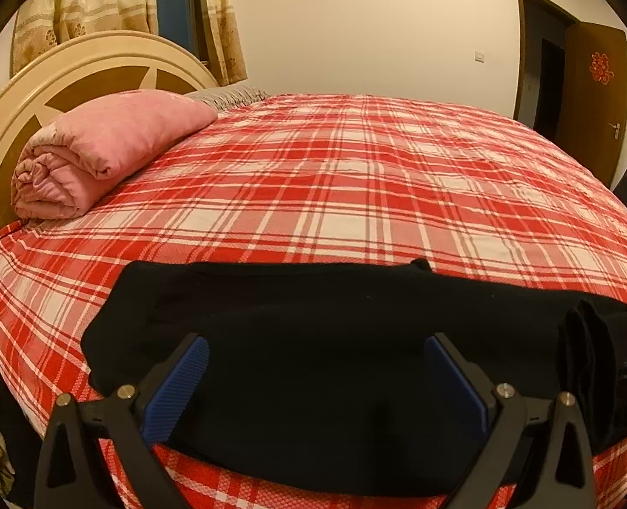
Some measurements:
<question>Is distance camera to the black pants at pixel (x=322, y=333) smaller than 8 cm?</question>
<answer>Nope</answer>
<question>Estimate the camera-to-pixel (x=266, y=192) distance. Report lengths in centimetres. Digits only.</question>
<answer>32.5</answer>
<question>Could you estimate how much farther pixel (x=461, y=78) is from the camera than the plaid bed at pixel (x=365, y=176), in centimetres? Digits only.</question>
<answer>115.7</answer>
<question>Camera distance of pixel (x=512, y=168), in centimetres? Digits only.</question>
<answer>40.0</answer>
